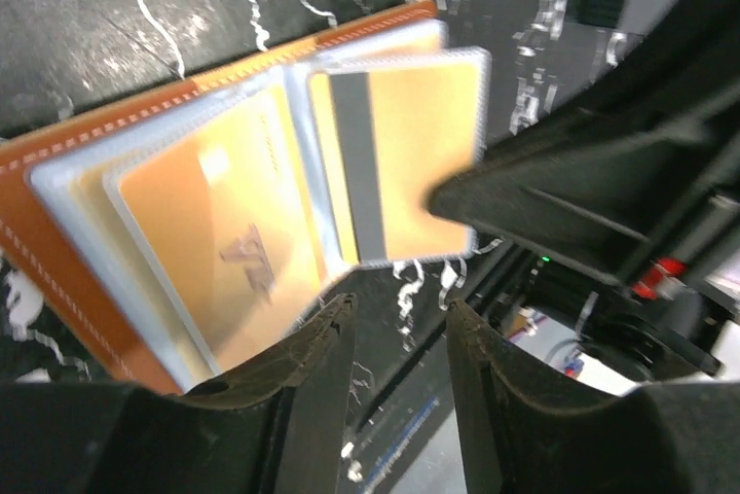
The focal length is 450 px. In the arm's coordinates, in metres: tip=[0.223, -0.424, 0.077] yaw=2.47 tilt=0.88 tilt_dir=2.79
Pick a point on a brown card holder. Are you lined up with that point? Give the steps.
Brown card holder: at (15, 218)
Spot straight below the gripper: (314, 252)
Offset right in the picture ~ -0.075 m
Offset up in the picture ~ 0.050 m
Picture right, in the arm's axes = (cos(yaw), sin(yaw)) = (cos(2.47), sin(2.47)) = (-0.783, 0.622)
Picture up, in the arm's axes = (-sin(yaw), cos(yaw)) = (-0.622, -0.783)
Move = offset right * picture right + offset up * picture up = -0.075 * (-0.783, 0.622) + 0.050 * (-0.622, -0.783) = (0.028, -0.086) m
Target = tip + move = (0.223, -0.424) + (0.028, -0.086) = (0.251, -0.510) m
Length of the move = sqrt(0.028**2 + (-0.086)**2) = 0.090 m
Lined up (within 0.02 m)? 0.090 >= 0.02, so no
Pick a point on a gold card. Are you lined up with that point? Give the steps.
Gold card: at (213, 200)
Spot straight below the gripper: (314, 252)
Offset right in the picture ~ -0.035 m
Offset up in the picture ~ 0.040 m
Picture right, in the arm's axes = (cos(yaw), sin(yaw)) = (cos(2.47), sin(2.47)) = (-0.783, 0.622)
Picture up, in the arm's axes = (-sin(yaw), cos(yaw)) = (-0.622, -0.783)
Move = offset right * picture right + offset up * picture up = -0.035 * (-0.783, 0.622) + 0.040 * (-0.622, -0.783) = (0.003, -0.053) m
Target = tip + move = (0.223, -0.424) + (0.003, -0.053) = (0.226, -0.477) m
Length of the move = sqrt(0.003**2 + (-0.053)**2) = 0.053 m
Lined up (within 0.02 m)? 0.053 >= 0.02, so no
